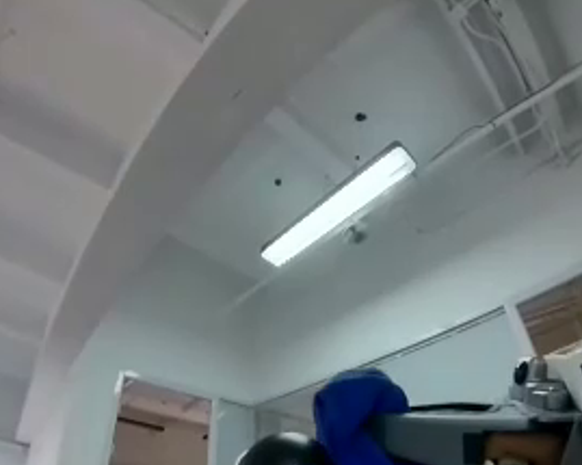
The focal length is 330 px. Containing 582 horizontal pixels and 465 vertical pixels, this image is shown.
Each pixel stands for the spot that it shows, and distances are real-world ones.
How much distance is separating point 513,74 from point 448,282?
1.562 meters

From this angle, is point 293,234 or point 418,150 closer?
point 293,234

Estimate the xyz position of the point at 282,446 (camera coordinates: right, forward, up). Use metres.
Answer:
(-0.005, 0.156, -0.119)

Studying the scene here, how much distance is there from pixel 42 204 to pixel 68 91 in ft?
2.998

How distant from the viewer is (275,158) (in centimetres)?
267.7

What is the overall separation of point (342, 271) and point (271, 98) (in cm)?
240.7

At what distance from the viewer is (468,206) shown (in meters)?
2.541

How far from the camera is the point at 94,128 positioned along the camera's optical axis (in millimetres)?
2042

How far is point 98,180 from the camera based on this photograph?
2.276 meters

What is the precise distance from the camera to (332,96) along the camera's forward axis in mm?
2350

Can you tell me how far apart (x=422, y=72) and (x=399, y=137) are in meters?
0.522

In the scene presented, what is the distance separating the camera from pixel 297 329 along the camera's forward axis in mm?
3033

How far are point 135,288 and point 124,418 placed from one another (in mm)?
1881

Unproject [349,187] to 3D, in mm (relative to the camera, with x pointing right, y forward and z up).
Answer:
(346, 1984, 277)

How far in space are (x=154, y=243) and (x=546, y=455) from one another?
46.08 inches

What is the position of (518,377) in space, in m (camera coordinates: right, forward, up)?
(0.162, 0.187, -0.094)

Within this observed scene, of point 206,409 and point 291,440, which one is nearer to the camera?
point 291,440

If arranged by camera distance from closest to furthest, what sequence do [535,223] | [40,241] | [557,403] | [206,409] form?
1. [557,403]
2. [535,223]
3. [40,241]
4. [206,409]

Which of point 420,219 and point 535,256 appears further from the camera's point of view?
point 420,219

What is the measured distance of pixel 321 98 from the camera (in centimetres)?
236.4

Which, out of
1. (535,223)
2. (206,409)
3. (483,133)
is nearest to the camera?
(483,133)

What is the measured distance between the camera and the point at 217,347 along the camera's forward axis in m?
3.043

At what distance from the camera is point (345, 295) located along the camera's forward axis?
287.8 centimetres
